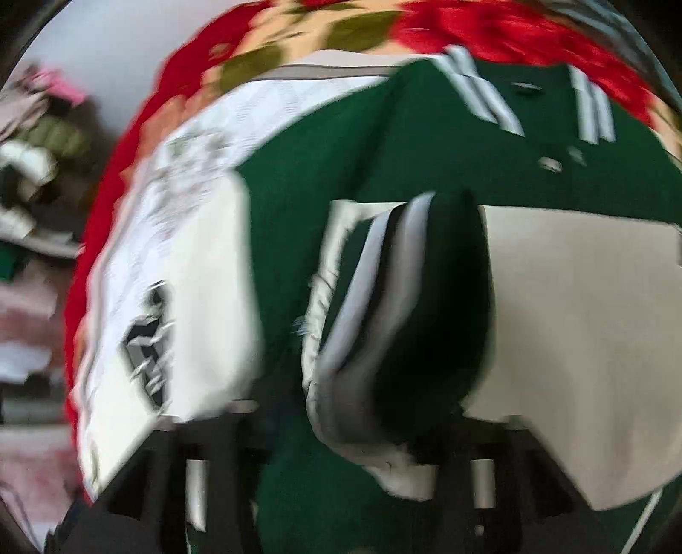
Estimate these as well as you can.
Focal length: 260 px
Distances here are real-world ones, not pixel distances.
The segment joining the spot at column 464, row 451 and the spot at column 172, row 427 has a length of 9 centimeters.
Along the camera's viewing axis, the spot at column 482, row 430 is 6 centimeters out.
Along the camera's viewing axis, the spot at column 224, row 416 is 7 centimeters out.
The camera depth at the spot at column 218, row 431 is 6 centimeters.
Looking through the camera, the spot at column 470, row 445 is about 6 centimeters away.
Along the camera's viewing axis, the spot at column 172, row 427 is 6 centimeters out.
